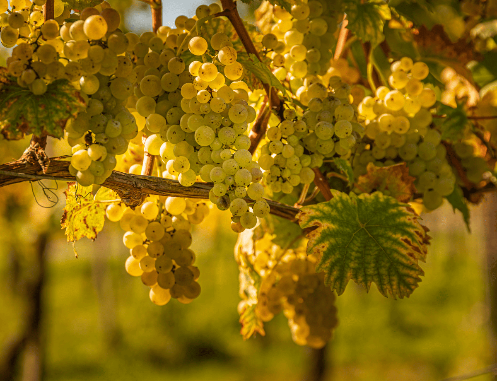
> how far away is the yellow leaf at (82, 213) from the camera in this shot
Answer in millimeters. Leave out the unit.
413
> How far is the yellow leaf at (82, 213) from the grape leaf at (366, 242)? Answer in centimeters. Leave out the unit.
22.1
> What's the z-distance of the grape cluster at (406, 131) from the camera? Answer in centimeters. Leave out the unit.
46.6
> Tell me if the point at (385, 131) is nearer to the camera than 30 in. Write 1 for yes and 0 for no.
1
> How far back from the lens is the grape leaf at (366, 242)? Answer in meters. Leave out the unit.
0.414
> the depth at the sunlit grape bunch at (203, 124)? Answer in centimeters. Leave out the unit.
35.3
